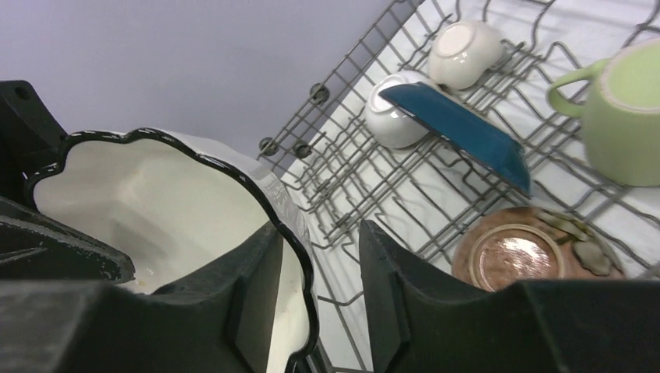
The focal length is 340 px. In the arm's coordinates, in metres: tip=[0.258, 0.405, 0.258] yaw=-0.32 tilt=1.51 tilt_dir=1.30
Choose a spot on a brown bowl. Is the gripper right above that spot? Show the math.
Brown bowl: at (528, 242)
Spot straight below the gripper: (506, 326)
Offset right in the picture ≈ 0.050 m
Offset up in the picture ≈ 0.039 m
Picture right, in the arm's axes = (cos(yaw), sin(yaw)) = (cos(-0.32), sin(-0.32)) = (0.949, -0.315)
Picture up, in the arm's axes = (-sin(yaw), cos(yaw)) = (0.315, 0.949)
Move = offset right × picture right + offset up × picture up = 0.050 × (0.949, -0.315) + 0.039 × (0.315, 0.949) = (0.060, 0.021) m
Target = tip + move = (0.258, 0.405) + (0.060, 0.021) = (0.318, 0.426) m
Length of the move = √(0.060² + 0.021²) = 0.064 m
Lined up (within 0.02 m)? 0.064 ≥ 0.02, so no
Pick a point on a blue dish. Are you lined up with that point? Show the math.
Blue dish: at (438, 113)
Spot straight below the gripper: (506, 326)
Offset right in the picture ≈ 0.035 m, after correcting for the viewing angle (in raw pixels, the point is left of the landing spot)
Offset up in the picture ≈ 0.130 m
Picture right, in the arm's axes = (cos(yaw), sin(yaw)) = (cos(-0.32), sin(-0.32)) = (0.949, -0.315)
Picture up, in the arm's axes = (-sin(yaw), cos(yaw)) = (0.315, 0.949)
Move = offset right × picture right + offset up × picture up = 0.035 × (0.949, -0.315) + 0.130 × (0.315, 0.949) = (0.074, 0.112) m
Target = tip + move = (0.258, 0.405) + (0.074, 0.112) = (0.332, 0.517) m
Length of the move = √(0.074² + 0.112²) = 0.134 m
Lined up (within 0.02 m)? 0.134 ≥ 0.02, so no
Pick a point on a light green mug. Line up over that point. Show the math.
Light green mug: at (619, 110)
Spot straight below the gripper: (506, 326)
Offset right in the picture ≈ 0.135 m
Offset up in the picture ≈ 0.094 m
Picture right, in the arm's axes = (cos(yaw), sin(yaw)) = (cos(-0.32), sin(-0.32)) = (0.949, -0.315)
Picture up, in the arm's axes = (-sin(yaw), cos(yaw)) = (0.315, 0.949)
Move = offset right × picture right + offset up × picture up = 0.135 × (0.949, -0.315) + 0.094 × (0.315, 0.949) = (0.158, 0.047) m
Target = tip + move = (0.258, 0.405) + (0.158, 0.047) = (0.416, 0.452) m
Length of the move = √(0.158² + 0.047²) = 0.165 m
Already lined up (within 0.02 m)? 0.165 ≥ 0.02, so no
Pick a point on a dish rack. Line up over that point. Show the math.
Dish rack: at (416, 188)
Spot straight below the gripper: (506, 326)
Offset right in the picture ≈ -0.059 m
Offset up in the picture ≈ 0.178 m
Picture right, in the arm's axes = (cos(yaw), sin(yaw)) = (cos(-0.32), sin(-0.32)) = (0.949, -0.315)
Picture up, in the arm's axes = (-sin(yaw), cos(yaw)) = (0.315, 0.949)
Move = offset right × picture right + offset up × picture up = -0.059 × (0.949, -0.315) + 0.178 × (0.315, 0.949) = (0.000, 0.188) m
Target = tip + move = (0.258, 0.405) + (0.000, 0.188) = (0.258, 0.593) m
Length of the move = √(0.000² + 0.188²) = 0.188 m
Already lined up (within 0.02 m)? 0.188 ≥ 0.02, so no
